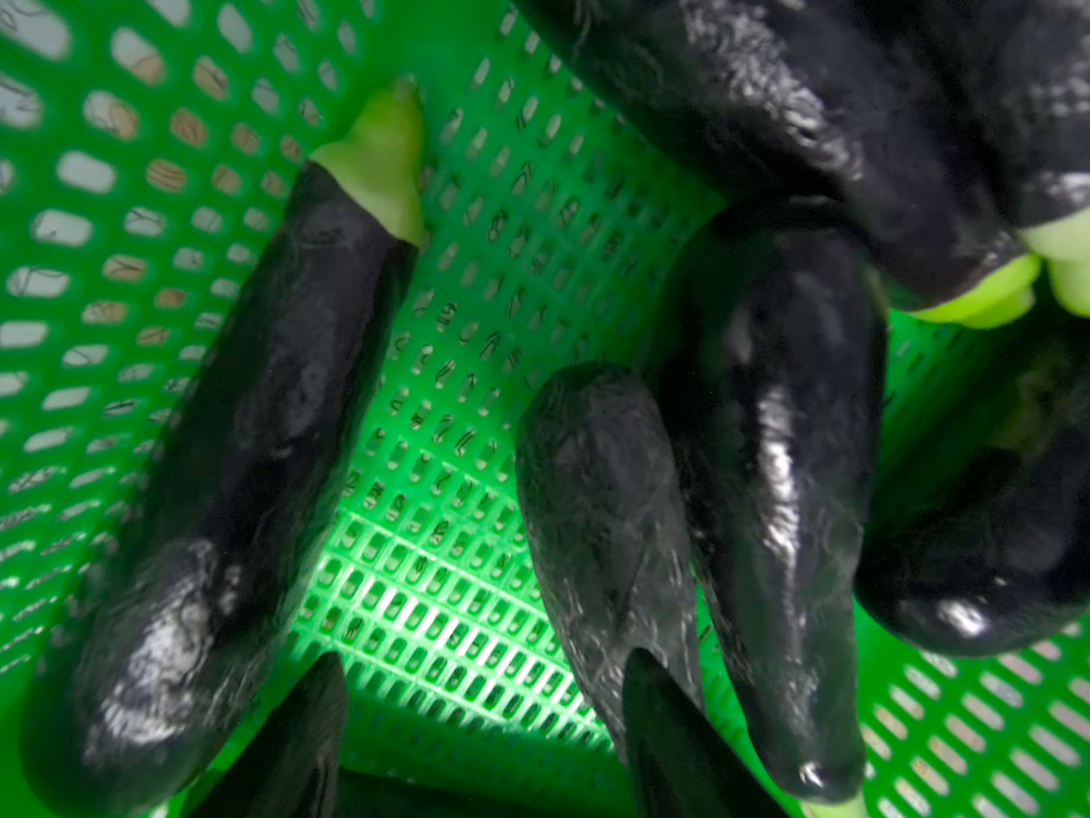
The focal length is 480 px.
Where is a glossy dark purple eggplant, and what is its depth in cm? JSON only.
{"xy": [748, 69], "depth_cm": 7.9}
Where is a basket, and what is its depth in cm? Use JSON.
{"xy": [52, 140], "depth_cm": 5.8}
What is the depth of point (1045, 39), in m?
0.066
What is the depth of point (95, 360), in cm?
7.6
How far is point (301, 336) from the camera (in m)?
0.087
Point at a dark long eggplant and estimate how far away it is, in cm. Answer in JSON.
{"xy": [771, 383], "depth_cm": 8.5}
